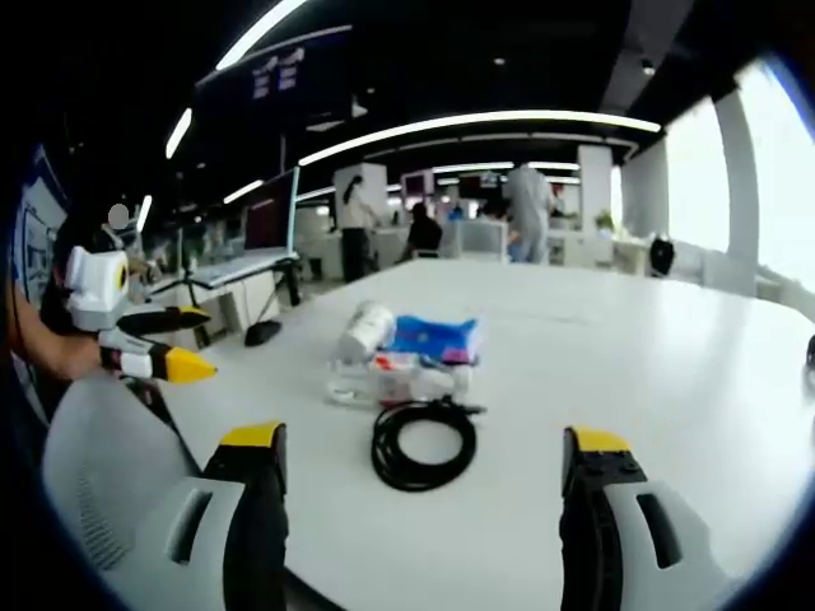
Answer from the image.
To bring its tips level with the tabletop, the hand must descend 12 centimetres.
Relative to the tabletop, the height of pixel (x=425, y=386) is 3 centimetres.
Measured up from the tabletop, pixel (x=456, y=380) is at 4 centimetres.
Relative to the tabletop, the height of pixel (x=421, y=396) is 2 centimetres.
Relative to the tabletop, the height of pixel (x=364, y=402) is 0 centimetres.
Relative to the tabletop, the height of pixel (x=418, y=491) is 0 centimetres.
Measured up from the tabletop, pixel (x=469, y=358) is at 3 centimetres.
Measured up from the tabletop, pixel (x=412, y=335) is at 3 centimetres.
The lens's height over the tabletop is 21 centimetres.
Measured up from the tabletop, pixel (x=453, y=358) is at 3 centimetres.
